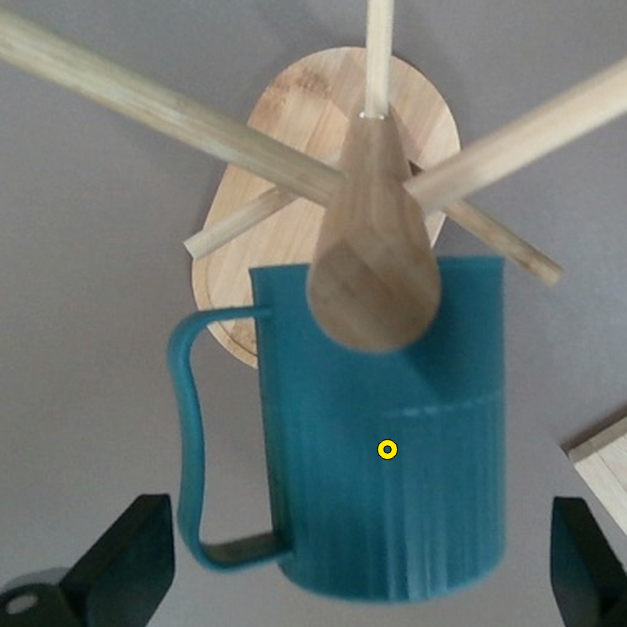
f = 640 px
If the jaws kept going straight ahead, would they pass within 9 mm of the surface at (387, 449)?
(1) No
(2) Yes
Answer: 1
